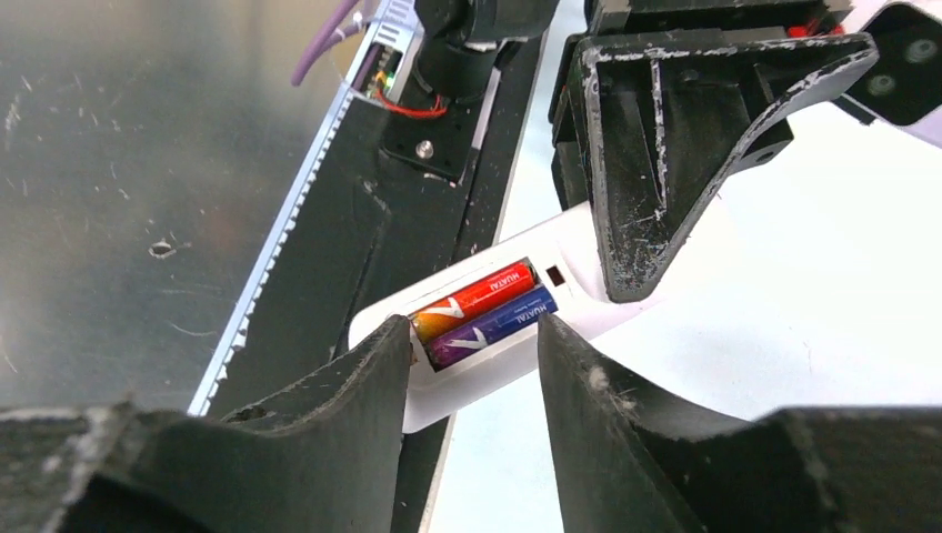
**Tell me the along-axis distance from the gripper's tips to the dark blue battery at (518, 313). Reply in plain English.**
The forward distance from the fingertips along the approach axis to the dark blue battery at (518, 313) is 0.6 cm.

**What forward advance puts the fingertips level with the red-orange battery at (492, 291)? Reply in plain English.**
The fingertips would draw even with the red-orange battery at (492, 291) after a forward move of 1.2 cm.

**Before grasping the dark blue battery at (518, 313), should you move the gripper right?**
Yes

**Left/right offset of the red-orange battery at (492, 291) with respect to the end effector? Reply in plain English.**
To be in line with the red-orange battery at (492, 291), the fingertips should slide 0.6 cm right.

